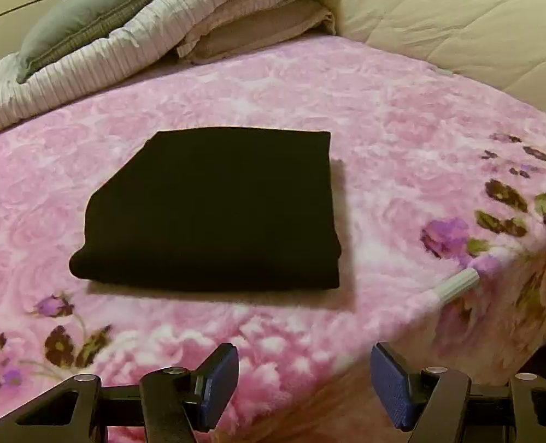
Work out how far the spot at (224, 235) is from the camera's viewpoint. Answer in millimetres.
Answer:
I'd say 353 millimetres.
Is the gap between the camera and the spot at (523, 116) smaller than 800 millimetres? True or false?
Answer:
true
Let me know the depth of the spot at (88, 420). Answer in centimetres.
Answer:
The camera is 6.7 centimetres from the spot at (88, 420).
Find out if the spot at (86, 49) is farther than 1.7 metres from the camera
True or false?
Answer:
false
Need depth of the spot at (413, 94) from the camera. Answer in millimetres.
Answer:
Roughly 687 millimetres from the viewpoint.
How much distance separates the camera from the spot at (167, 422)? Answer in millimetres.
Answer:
Depth: 70 millimetres.
